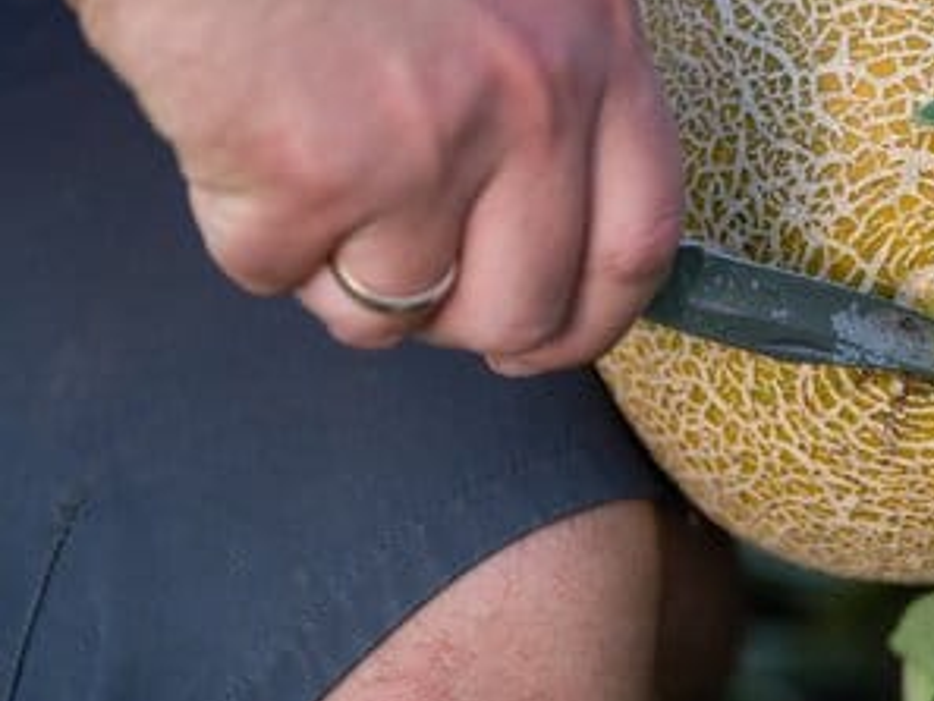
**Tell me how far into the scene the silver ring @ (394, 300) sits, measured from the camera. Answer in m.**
0.772 m

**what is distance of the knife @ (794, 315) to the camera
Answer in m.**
0.823 m

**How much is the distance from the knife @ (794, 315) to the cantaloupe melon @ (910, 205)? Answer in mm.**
40 mm

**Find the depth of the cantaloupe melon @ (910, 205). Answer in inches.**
33.3 in

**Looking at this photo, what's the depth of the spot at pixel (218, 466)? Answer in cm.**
89.0 cm

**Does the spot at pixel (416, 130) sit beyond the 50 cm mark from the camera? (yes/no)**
Yes

